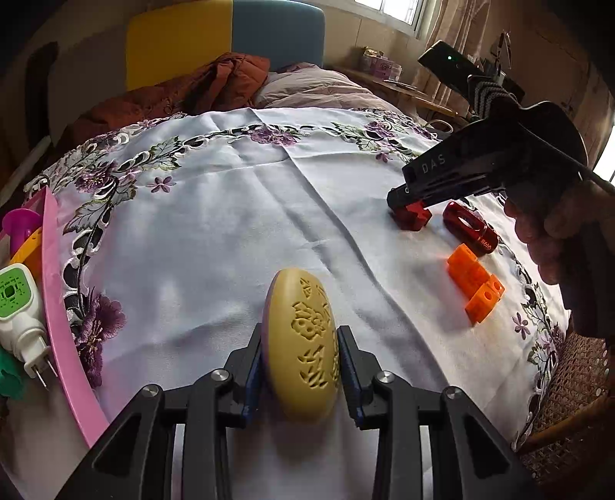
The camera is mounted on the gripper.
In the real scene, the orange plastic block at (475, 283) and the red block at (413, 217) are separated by 0.080 m, point to point.
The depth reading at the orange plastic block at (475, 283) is 0.158 m.
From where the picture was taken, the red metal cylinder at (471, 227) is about 0.204 m away.
